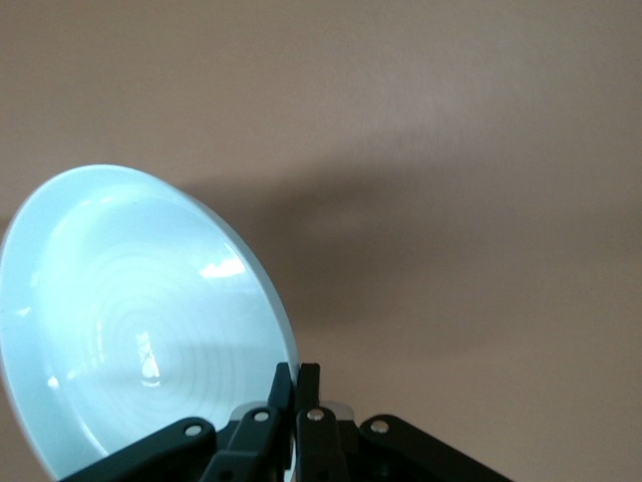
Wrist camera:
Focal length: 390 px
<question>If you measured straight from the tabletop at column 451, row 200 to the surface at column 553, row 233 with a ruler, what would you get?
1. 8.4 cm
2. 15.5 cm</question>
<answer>1.</answer>
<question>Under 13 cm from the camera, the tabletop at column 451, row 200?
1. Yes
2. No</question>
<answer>2.</answer>
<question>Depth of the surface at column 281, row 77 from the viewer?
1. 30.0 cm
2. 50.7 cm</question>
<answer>1.</answer>
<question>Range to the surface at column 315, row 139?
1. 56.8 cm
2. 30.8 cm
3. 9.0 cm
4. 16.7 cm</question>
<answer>2.</answer>
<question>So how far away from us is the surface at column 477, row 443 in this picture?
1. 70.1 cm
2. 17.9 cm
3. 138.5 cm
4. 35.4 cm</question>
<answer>4.</answer>
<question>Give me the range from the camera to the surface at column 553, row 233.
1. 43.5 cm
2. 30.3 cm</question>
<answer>2.</answer>
